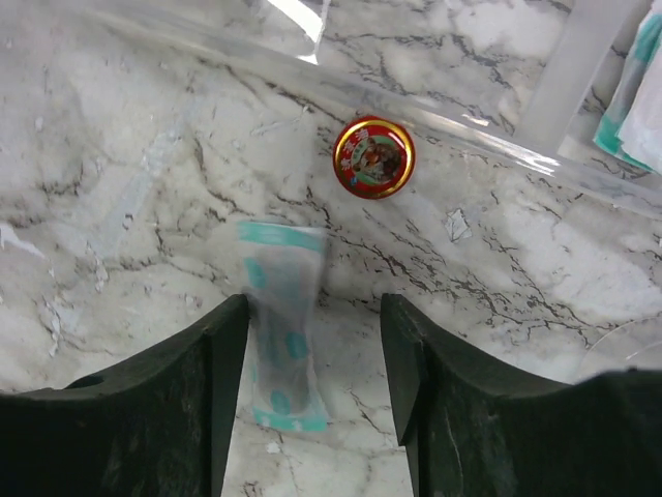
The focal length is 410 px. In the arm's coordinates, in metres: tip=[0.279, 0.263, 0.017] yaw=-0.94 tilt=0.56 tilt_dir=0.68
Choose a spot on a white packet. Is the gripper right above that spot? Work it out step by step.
White packet: pixel (283, 256)
Spot straight below the gripper: (314, 298)
Offset right in the image ≈ -0.010 m
Offset up in the image ≈ 0.016 m
Image right, in the arm's axes = (cos(yaw), sin(yaw)) = (cos(-0.94), sin(-0.94)) = (0.590, -0.808)
Image up, in the arm's axes = (-sin(yaw), cos(yaw)) = (0.808, 0.590)
Move = offset right × image right + offset up × image up = -0.010 × (0.590, -0.808) + 0.016 × (0.808, 0.590) = (0.007, 0.018) m
New position = tip + move = (0.279, 0.263) + (0.007, 0.018) = (0.286, 0.281) m
Length of the move = √(0.007² + 0.018²) = 0.019 m
Lined up (within 0.02 m)? 0.019 < 0.02, so yes
